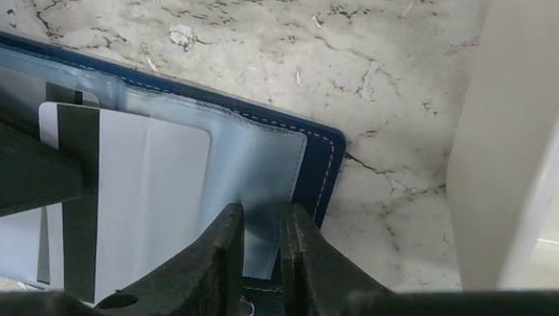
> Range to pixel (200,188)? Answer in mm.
155 mm.
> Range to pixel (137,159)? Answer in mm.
154 mm.
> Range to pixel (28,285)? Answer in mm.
189 mm.
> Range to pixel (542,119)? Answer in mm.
56 mm.
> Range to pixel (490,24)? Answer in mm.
115 mm.
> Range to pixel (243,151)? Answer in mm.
147 mm.
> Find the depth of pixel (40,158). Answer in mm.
142 mm.
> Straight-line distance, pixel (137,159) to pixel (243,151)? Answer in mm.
37 mm.
